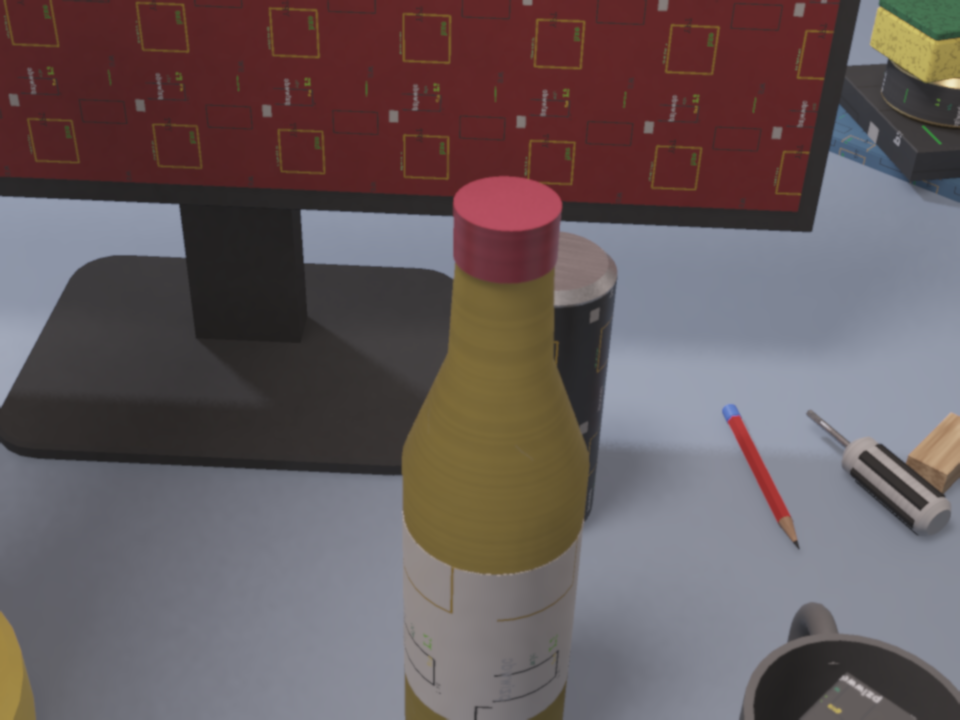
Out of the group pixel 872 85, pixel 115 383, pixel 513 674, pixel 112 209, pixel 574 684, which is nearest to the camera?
pixel 513 674

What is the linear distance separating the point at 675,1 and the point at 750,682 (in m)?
0.288

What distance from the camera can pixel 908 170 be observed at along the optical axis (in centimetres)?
83.6

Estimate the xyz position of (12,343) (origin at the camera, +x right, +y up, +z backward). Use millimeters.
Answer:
(-248, 9, -688)

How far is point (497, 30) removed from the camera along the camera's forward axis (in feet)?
1.844

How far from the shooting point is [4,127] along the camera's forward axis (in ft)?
1.967

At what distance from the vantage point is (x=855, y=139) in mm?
882

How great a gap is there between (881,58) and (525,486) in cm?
75.1

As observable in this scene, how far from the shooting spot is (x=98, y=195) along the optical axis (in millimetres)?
620

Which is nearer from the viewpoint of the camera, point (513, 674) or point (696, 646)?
point (513, 674)

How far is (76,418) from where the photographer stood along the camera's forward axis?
0.625m

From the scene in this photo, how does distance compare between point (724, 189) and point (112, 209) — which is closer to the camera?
point (724, 189)

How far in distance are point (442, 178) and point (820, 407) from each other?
228 millimetres

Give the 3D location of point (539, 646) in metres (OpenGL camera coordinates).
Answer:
(0.020, -0.096, -0.433)

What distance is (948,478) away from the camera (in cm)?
60.6

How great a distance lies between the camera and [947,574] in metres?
0.572

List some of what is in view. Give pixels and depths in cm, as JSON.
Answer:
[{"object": "screwdriver", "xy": [891, 482], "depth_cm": 59.1}, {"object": "bottle", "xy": [494, 478], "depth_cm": 38.8}]

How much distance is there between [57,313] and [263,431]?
0.154m
